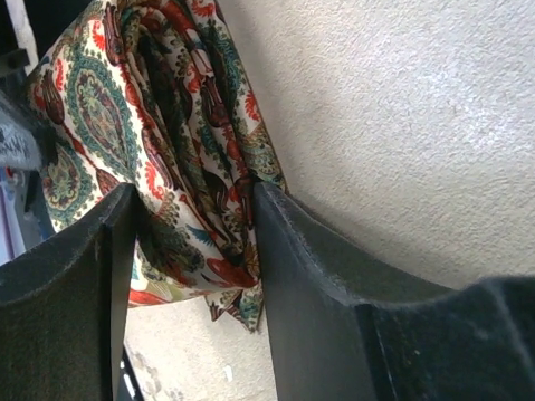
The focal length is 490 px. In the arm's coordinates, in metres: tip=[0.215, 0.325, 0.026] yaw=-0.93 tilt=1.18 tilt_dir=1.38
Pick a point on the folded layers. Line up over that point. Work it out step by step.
Folded layers: at (166, 145)
Spot straight below the gripper: (251, 182)
Error right in the picture ≈ 0.008 m (measured in the arm's xy plane; from this camera angle, the point appears left of the landing spot)
Error up in the picture ≈ 0.016 m
Picture right, in the arm's axes = (cos(yaw), sin(yaw)) = (cos(-0.93), sin(-0.93)) = (0.598, -0.802)
Picture up, in the arm's axes = (-sin(yaw), cos(yaw)) = (0.802, 0.598)
Move = error right × picture right + error up × picture up = 0.008 × (0.598, -0.802) + 0.016 × (0.802, 0.598) = (0.018, 0.003) m
Goal = tip + move = (0.215, 0.325) + (0.018, 0.003) = (0.233, 0.328) m
Length of the move = √(0.018² + 0.003²) = 0.018 m
Lined up before the move (within 0.02 m)? 0.018 < 0.02, so yes
